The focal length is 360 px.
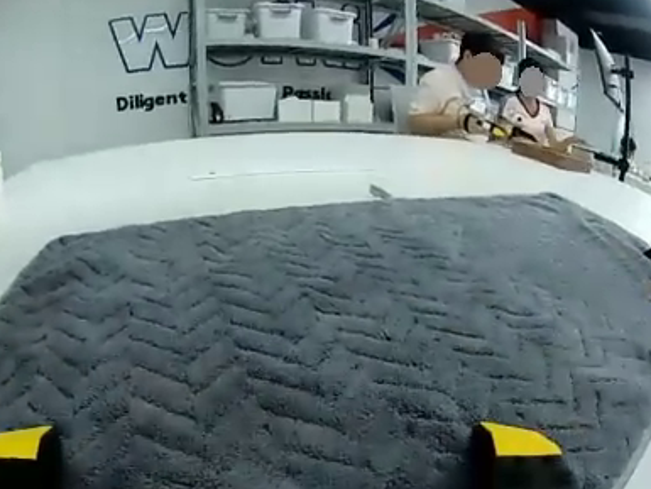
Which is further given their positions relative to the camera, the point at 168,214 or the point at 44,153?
the point at 44,153

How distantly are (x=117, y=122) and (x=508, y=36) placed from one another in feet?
12.13

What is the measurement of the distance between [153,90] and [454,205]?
8.468ft

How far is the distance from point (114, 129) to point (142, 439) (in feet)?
8.98

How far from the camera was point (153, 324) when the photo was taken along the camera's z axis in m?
0.16

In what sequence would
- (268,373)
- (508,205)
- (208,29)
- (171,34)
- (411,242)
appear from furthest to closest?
(171,34)
(208,29)
(508,205)
(411,242)
(268,373)

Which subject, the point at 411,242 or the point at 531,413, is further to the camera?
the point at 411,242

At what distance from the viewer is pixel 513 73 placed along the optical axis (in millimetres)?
3045

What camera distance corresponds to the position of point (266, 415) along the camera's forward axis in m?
0.12

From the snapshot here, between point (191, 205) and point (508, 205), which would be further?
point (508, 205)

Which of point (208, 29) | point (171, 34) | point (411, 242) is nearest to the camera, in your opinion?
point (411, 242)

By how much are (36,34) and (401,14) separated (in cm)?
307.7

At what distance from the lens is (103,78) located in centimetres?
203.9

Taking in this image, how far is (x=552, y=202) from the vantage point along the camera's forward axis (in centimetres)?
49.0

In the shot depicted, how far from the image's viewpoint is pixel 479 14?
338.6 centimetres

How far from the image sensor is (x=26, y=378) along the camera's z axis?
0.359ft

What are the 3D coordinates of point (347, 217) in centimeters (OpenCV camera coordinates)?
(2.0, -2.5, 32.8)

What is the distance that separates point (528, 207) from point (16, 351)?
1.800ft

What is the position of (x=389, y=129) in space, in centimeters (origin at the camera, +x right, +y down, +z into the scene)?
(50.7, -86.8, 259.5)

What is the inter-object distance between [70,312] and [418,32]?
371.8 cm

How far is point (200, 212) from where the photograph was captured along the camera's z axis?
335mm

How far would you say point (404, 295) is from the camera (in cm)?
20.6

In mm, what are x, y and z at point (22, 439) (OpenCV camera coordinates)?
(-88, 58, 65)
